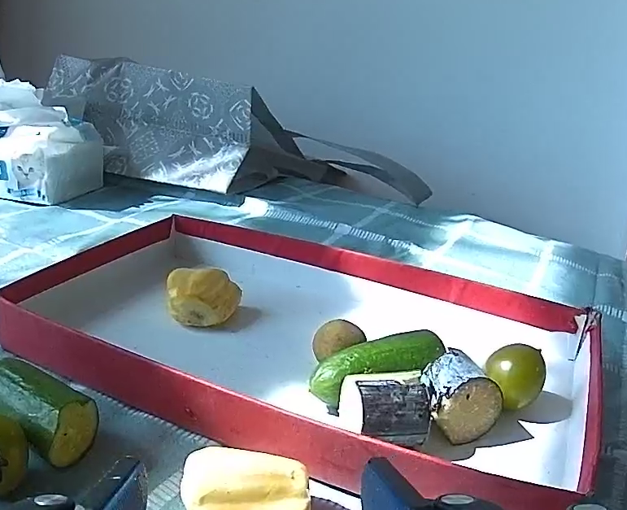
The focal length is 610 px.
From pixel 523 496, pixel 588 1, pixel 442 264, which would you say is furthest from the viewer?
pixel 588 1

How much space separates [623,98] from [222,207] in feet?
1.70

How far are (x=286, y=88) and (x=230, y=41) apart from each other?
0.12 meters

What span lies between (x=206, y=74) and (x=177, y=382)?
78.7cm

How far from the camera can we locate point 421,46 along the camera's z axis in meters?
0.79

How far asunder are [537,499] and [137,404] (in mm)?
184

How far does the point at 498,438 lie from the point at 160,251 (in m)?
0.27

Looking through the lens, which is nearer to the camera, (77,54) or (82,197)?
(82,197)

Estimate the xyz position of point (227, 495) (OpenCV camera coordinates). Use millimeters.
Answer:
(-30, 85, 203)

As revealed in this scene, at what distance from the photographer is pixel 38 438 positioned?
0.22 metres

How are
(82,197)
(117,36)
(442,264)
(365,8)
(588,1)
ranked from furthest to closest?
(117,36) → (365,8) → (588,1) → (82,197) → (442,264)

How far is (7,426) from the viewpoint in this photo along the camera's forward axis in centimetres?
21.0

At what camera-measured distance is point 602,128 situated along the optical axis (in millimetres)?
712

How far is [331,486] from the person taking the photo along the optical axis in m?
0.24

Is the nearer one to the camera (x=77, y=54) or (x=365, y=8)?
(x=365, y=8)

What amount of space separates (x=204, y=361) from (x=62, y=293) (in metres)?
0.11

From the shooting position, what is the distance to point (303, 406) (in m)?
0.29

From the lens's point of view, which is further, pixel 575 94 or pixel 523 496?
pixel 575 94

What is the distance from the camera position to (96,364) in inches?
10.83

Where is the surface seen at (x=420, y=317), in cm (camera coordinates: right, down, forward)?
(6.9, 3.9, 38.3)

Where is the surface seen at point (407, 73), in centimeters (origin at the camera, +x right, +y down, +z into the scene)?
(13.1, -25.2, 81.3)

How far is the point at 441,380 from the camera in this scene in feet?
0.91

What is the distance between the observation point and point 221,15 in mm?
913
